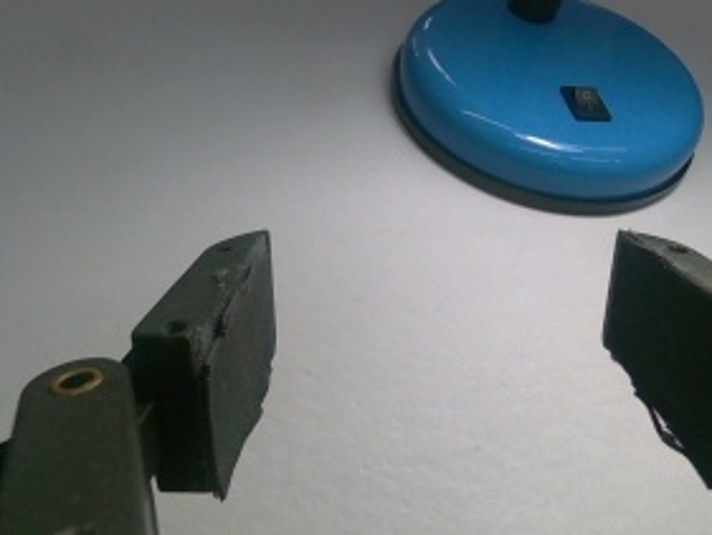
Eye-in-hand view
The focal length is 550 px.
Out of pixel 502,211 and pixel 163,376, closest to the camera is pixel 163,376.
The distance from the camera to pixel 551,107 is 217 millimeters.
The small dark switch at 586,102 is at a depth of 218 millimeters.
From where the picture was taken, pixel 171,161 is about 216 millimeters away.
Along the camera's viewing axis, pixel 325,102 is 245 millimeters out.
